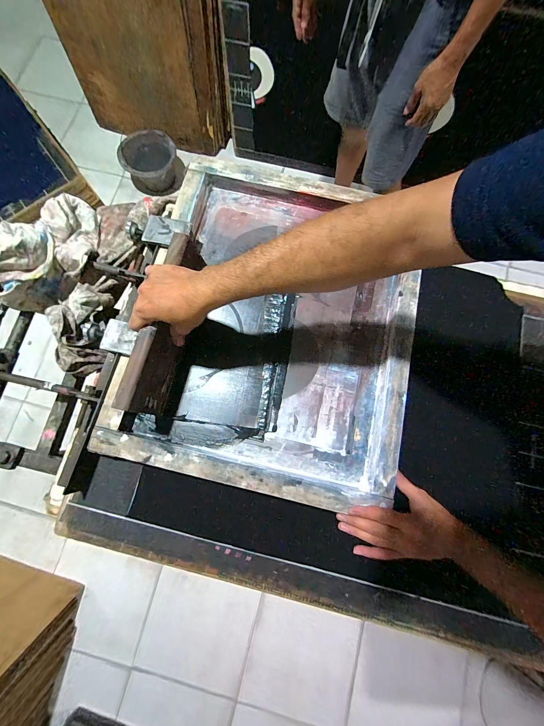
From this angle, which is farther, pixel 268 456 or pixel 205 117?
pixel 205 117

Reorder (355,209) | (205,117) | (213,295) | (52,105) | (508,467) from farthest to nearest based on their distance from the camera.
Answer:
(52,105) > (205,117) > (508,467) > (213,295) > (355,209)

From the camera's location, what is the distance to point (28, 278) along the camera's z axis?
1.504 feet

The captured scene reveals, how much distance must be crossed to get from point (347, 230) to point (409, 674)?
1.678m

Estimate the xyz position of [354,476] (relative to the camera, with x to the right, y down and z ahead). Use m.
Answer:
(0.135, 0.185, 0.458)

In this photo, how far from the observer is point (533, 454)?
1.602ft

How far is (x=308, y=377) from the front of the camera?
493 millimetres

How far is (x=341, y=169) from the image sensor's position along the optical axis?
1326mm

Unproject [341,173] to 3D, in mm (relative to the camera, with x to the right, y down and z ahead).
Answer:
(335, -921, 1358)

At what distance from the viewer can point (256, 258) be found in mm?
314

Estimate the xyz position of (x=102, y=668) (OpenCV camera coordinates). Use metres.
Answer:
(-0.623, 1.126, 1.031)

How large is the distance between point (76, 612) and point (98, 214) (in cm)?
141.0

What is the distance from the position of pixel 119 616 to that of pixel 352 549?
119.0 cm

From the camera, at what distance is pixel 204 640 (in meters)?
1.078

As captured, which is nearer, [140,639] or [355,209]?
[355,209]

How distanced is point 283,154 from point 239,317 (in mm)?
1364

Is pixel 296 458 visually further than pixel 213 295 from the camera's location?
Yes

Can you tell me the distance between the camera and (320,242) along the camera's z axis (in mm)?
286

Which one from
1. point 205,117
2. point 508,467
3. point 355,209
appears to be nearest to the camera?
point 355,209

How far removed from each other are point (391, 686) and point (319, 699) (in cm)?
28.8

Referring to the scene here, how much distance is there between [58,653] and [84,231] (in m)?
1.461

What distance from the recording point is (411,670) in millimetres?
1126

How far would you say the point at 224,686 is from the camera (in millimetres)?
1052
